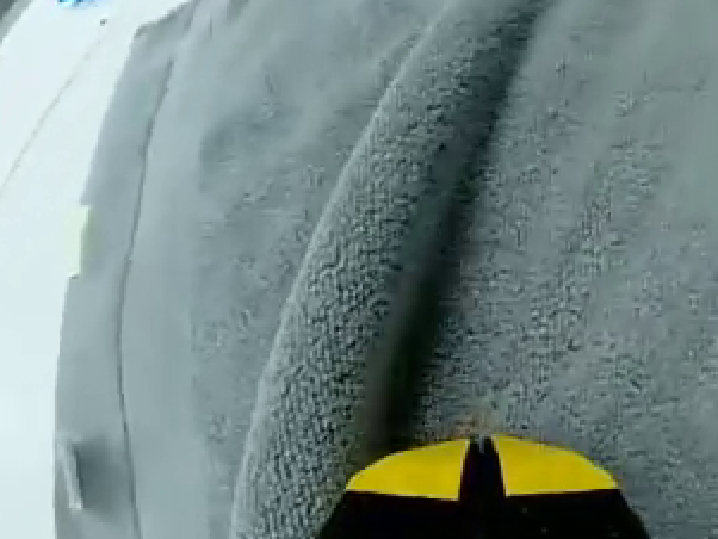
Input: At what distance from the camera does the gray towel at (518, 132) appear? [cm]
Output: 14.2 cm
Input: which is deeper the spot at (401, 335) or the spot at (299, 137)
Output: the spot at (299, 137)
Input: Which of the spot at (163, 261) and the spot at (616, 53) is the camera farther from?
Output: the spot at (163, 261)
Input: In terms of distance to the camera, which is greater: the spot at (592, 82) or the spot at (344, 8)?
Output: the spot at (344, 8)
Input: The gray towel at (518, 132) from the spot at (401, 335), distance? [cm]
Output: 6.9 cm
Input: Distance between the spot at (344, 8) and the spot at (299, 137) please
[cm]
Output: 6.9 cm
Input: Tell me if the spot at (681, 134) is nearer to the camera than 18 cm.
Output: yes
